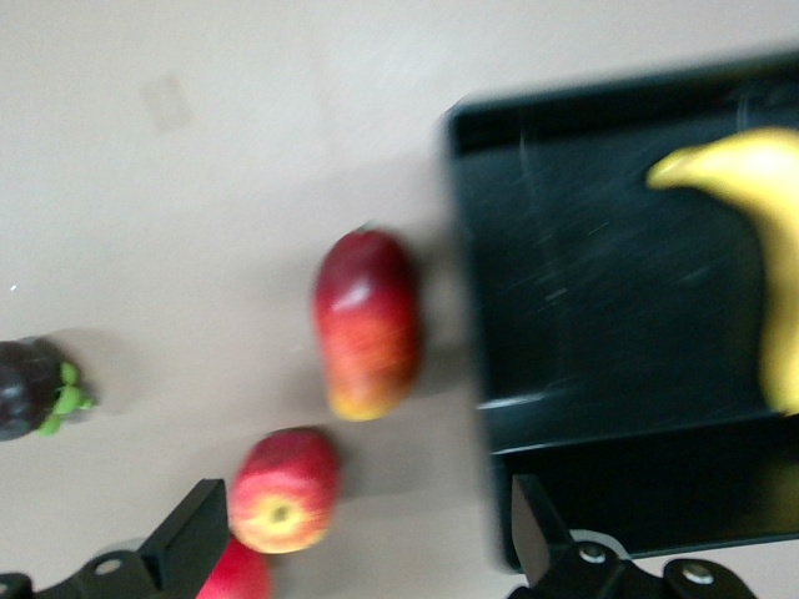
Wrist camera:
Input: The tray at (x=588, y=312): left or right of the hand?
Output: Hmm, right.
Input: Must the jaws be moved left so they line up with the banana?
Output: No.
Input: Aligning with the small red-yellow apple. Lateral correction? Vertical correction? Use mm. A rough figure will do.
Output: Shift it 62 mm to the left and 61 mm down.
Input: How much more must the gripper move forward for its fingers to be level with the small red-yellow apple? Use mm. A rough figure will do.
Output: About 122 mm, forward only.
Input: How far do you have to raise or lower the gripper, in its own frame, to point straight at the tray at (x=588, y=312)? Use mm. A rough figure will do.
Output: The gripper's vertical error to the tray at (x=588, y=312), expressed in its own frame, is 43 mm up.
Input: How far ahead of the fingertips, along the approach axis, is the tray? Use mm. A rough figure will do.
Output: 162 mm or so.
